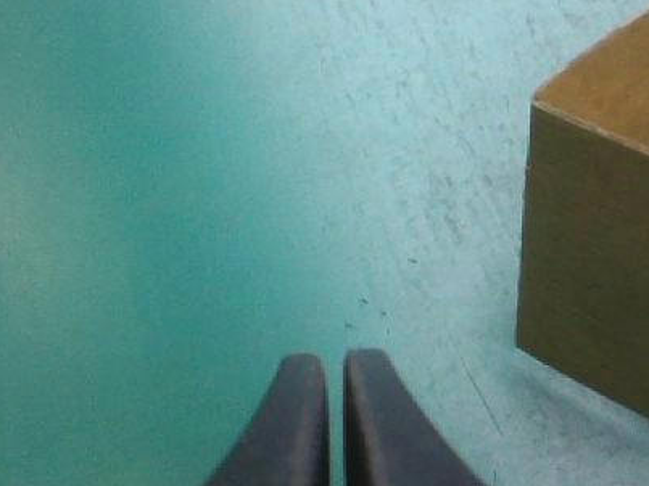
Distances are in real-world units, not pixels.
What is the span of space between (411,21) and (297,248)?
0.136 metres

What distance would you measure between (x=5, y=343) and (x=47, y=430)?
0.159 ft

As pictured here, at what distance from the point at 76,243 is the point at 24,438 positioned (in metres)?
0.095

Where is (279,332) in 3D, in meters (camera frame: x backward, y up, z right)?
(-0.376, -0.042, -0.021)

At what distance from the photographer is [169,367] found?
37.8 cm

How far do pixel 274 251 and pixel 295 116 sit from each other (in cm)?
7.3

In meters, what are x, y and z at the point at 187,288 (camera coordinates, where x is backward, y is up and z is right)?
(-0.388, -0.022, -0.066)

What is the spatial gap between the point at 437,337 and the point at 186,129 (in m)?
0.167

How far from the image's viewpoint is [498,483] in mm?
346

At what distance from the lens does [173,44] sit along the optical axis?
0.428 m

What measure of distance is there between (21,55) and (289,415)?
0.400 m

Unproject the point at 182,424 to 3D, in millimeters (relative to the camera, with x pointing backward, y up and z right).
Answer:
(-370, -83, -65)

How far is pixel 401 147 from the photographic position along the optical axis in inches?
15.53

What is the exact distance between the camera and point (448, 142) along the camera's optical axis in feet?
1.287

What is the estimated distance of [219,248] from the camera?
391mm

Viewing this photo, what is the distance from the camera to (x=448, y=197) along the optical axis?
1.261 ft

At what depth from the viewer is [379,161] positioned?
15.50 inches

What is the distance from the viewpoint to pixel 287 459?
0.087 meters
